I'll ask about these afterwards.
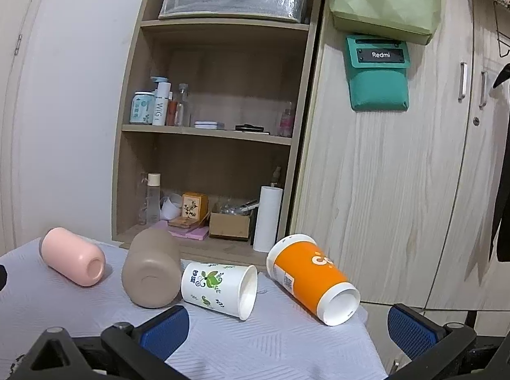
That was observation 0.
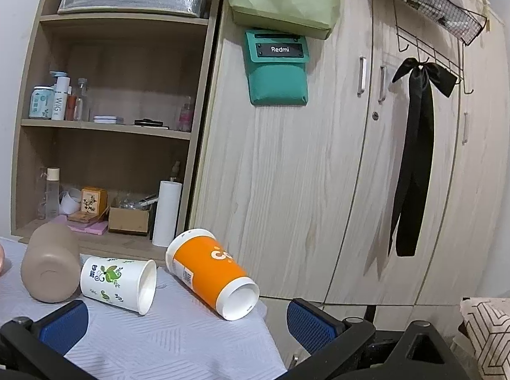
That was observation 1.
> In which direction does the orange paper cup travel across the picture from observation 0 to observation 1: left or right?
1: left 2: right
1
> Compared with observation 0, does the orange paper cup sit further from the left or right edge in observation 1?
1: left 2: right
2
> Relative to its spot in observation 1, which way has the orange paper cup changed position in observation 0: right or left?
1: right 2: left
1
